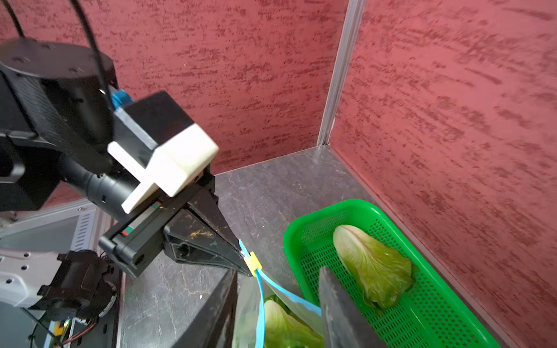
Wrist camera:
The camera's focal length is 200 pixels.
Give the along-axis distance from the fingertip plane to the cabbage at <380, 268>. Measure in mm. 210 millimeters
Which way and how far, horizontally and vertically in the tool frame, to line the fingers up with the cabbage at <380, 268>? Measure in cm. 21.1 centimeters to the right, 25.6 centimeters down
